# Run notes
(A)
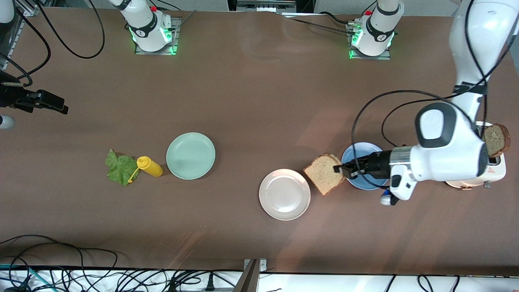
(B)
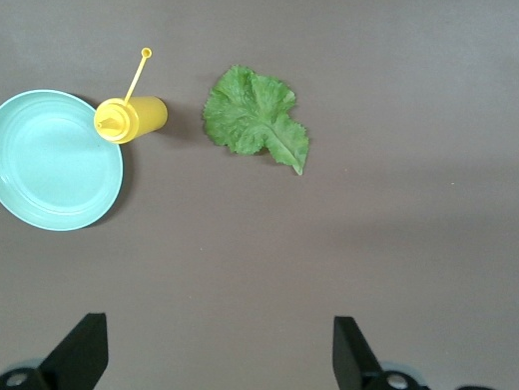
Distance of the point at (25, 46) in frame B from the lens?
About 20.1 inches
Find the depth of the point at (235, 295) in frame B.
About 23.8 inches
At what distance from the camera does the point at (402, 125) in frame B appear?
About 21.3 inches
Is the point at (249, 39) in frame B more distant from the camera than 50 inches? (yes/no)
No
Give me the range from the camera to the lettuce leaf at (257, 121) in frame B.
About 20.8 inches
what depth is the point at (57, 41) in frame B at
About 20.0 inches
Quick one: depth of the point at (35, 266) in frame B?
About 23.3 inches
